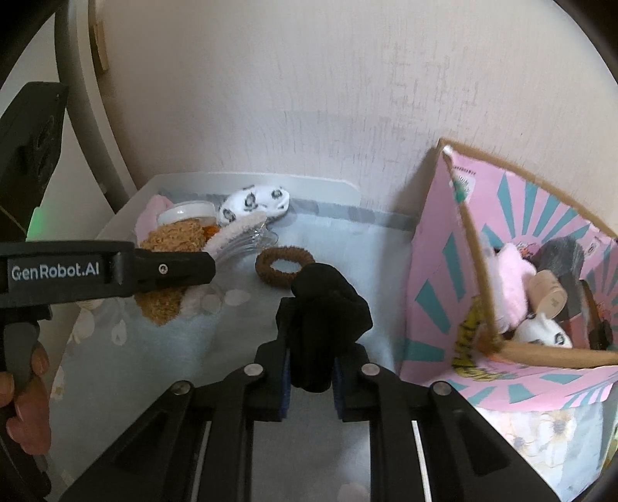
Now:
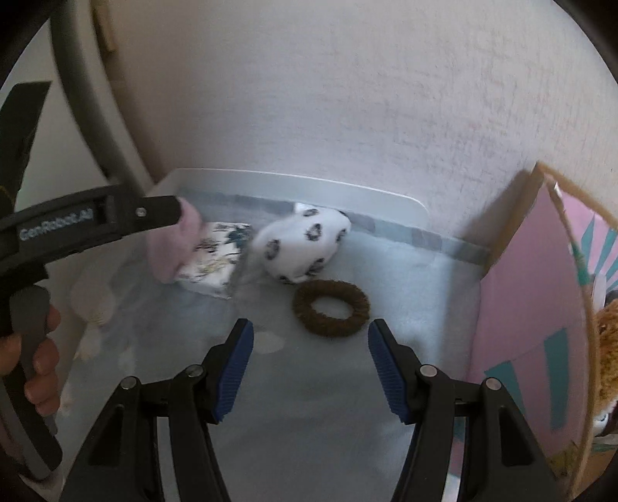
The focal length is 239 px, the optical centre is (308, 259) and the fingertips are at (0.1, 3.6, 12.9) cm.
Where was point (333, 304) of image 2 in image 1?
[287, 263]
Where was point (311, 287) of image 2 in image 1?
[268, 252]
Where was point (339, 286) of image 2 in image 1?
[290, 250]
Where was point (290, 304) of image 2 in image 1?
[253, 268]
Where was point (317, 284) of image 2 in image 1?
[273, 250]
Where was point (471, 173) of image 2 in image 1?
[388, 157]
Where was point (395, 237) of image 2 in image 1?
[335, 215]
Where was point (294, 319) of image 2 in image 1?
[257, 277]
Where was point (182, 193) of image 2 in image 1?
[162, 194]
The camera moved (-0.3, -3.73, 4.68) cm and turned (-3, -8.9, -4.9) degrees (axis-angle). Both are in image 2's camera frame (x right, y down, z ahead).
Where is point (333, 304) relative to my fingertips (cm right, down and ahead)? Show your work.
Same point in image 1: (287, 263)
Lens distortion: small
With the camera's turn undone = (287, 263) rotated by (3, 8.9, 4.9) degrees = (324, 250)
Disparity in y = 250 − 304 = -54 px
Pixels from centre = 250 − 259 = -9 px
Depth = (focal length × move down − pixels from centre × move ahead) ÷ disparity = (239 × (-3.73) − (-9) × 4.68) ÷ (-54) = (-891.47 − (-42.12)) ÷ (-54) = -849.35 ÷ (-54) = 15.7 cm
Right of the camera = (x − centre x) × depth ÷ focal length = (333 − 308) × 15.7 ÷ 239 = 1.6 cm
Down from the camera = (y − centre y) × depth ÷ focal length = (304 − 259) × 15.7 ÷ 239 = 3.0 cm
From the fingertips = (right, down, depth) − fingertips = (1.6, 3.0, 15.7) − (0.1, 3.6, 12.9) = (1.5, -0.6, 2.8) cm
If I closed now, would that point be between the fingertips? no
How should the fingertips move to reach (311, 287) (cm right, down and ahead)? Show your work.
Same point in image 1: (268, 252)
Lens distortion: small
With the camera's turn undone = (268, 252) rotated by (3, 8.9, 4.9) degrees = (307, 238)
Disparity in y = 238 − 287 = -49 px
Pixels from centre = 238 − 259 = -21 px
Depth = (focal length × move down − pixels from centre × move ahead) ÷ disparity = (239 × (-3.73) − (-21) × 4.68) ÷ (-49) = (-891.47 − (-98.28)) ÷ (-49) = -793.19 ÷ (-49) = 16.2 cm
Right of the camera = (x − centre x) × depth ÷ focal length = (311 − 308) × 16.2 ÷ 239 = 0.2 cm
Down from the camera = (y − centre y) × depth ÷ focal length = (287 − 259) × 16.2 ÷ 239 = 1.9 cm
From the fingertips = (right, down, depth) − fingertips = (0.2, 1.9, 16.2) − (0.1, 3.6, 12.9) = (0.1, -1.7, 3.3) cm
If I closed now, would that point be between the fingertips? no
